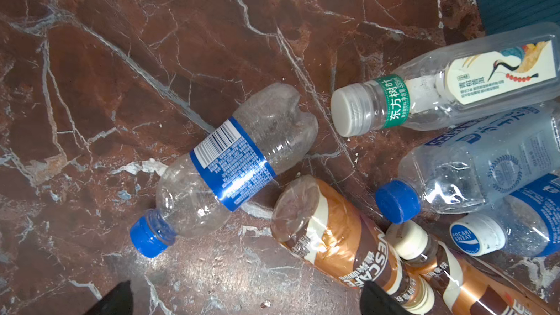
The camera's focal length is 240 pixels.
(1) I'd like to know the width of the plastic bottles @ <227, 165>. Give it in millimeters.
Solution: Roughly 50 mm.
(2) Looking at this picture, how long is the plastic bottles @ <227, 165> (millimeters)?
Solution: Roughly 149 mm.
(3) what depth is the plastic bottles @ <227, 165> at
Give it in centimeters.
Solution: Roughly 16.2 cm.
